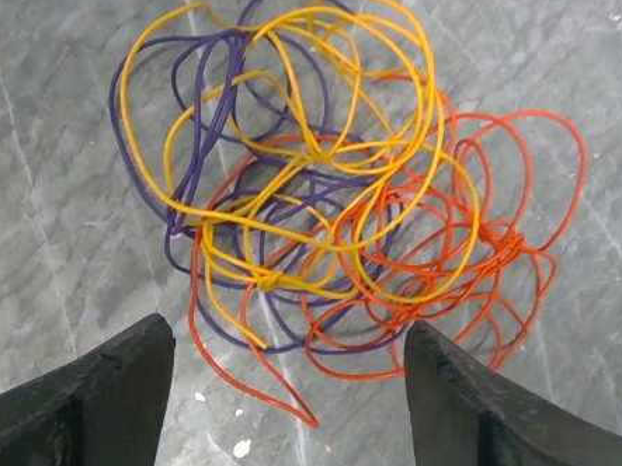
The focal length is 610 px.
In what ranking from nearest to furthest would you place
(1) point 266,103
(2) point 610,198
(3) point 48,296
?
(3) point 48,296 < (1) point 266,103 < (2) point 610,198

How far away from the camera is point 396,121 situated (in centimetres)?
27.2

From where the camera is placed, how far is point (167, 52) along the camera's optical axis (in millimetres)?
244

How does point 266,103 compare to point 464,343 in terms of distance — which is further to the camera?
point 464,343

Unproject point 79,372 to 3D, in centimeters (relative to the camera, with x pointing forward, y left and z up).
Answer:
(10.3, 4.0, -2.4)

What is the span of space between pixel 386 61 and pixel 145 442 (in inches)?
7.98

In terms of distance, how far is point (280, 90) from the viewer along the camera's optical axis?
25.6 centimetres

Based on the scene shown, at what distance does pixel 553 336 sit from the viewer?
0.29 metres

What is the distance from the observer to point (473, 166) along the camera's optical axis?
0.28 metres

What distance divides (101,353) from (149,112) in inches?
5.81

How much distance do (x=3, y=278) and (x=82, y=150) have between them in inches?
2.21

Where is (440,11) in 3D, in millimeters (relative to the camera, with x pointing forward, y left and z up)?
(279, -59, 100)

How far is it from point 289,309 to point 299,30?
0.383ft

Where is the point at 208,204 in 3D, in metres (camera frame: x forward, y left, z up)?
(0.246, 0.041, 0.011)

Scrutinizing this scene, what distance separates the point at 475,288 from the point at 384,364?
56 mm

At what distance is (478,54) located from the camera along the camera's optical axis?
0.934 ft

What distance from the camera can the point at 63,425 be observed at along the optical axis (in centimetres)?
8.3

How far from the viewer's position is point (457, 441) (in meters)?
0.09

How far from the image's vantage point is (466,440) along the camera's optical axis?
0.09 meters

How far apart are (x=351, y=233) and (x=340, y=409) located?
3.03 inches

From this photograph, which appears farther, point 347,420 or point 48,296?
point 347,420

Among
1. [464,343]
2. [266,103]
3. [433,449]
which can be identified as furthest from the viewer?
[464,343]
